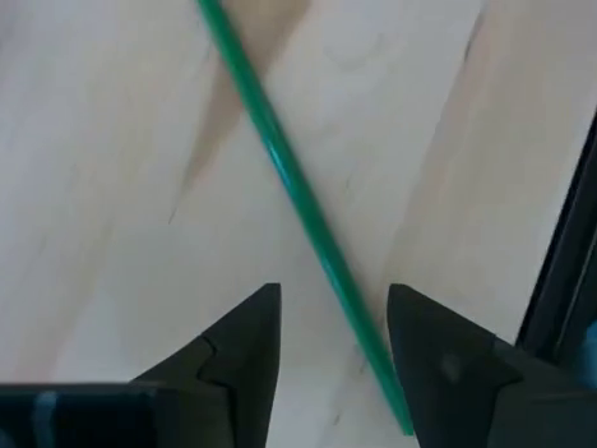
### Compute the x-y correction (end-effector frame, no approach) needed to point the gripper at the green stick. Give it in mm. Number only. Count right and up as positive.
(-35, 68)

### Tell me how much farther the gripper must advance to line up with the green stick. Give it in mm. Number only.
54

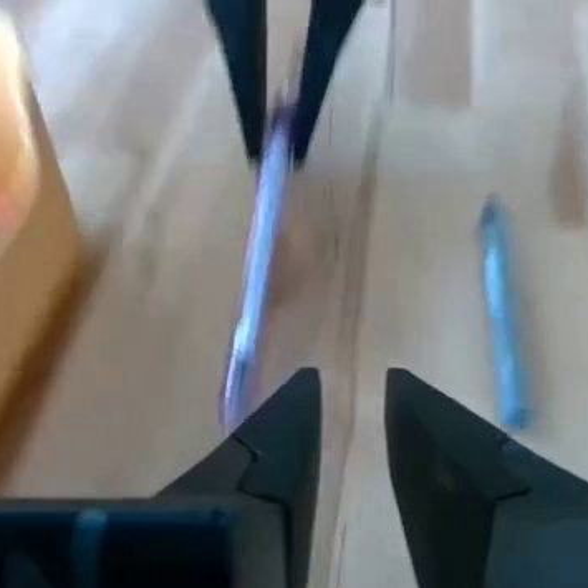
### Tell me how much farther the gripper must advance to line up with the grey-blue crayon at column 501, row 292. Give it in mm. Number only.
73

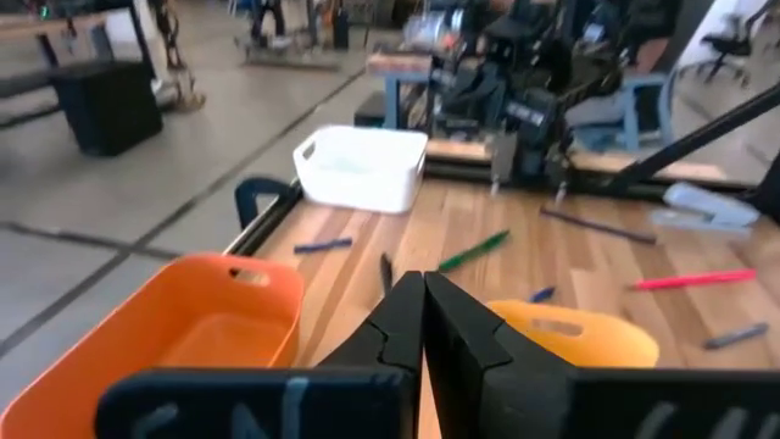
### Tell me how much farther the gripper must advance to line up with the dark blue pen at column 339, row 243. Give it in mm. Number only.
407

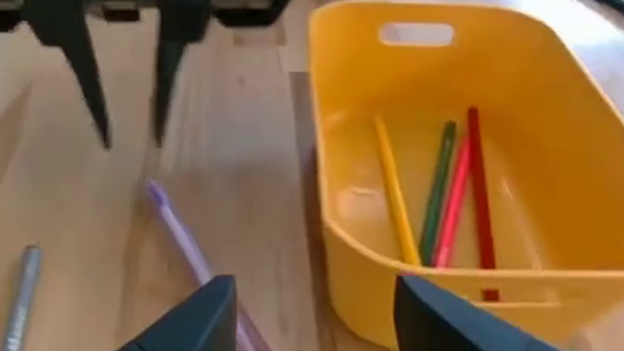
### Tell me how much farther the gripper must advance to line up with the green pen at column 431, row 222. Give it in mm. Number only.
172

